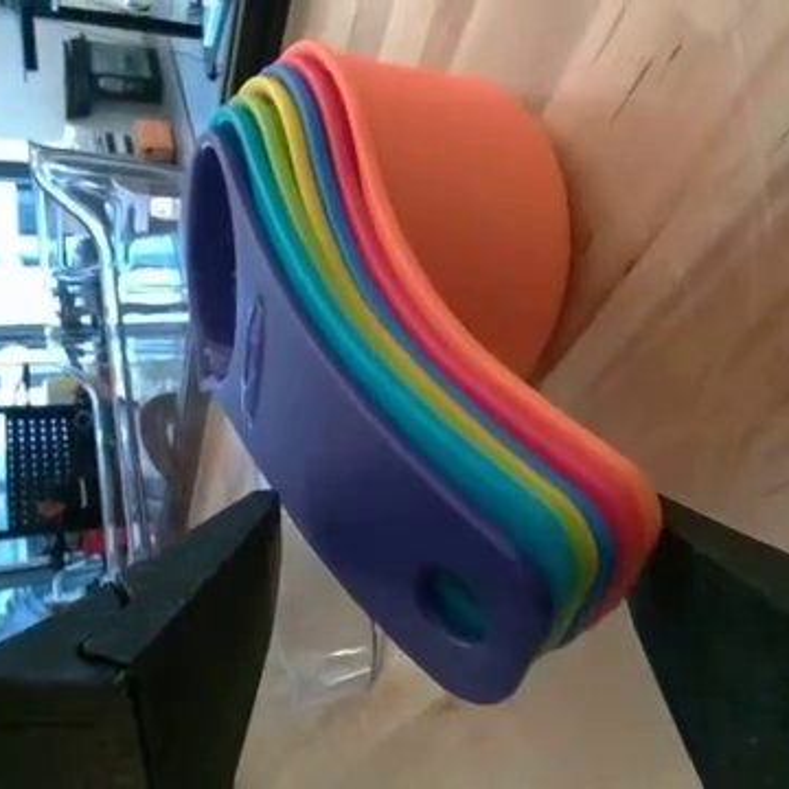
Taking the orange cup as the reference, is the flat handles closer or farther from the camera's point of view?
(1) closer
(2) farther
(1) closer
Down or up in the picture: which way must the flat handles go to end up at the orange cup?
(1) up
(2) down
(1) up
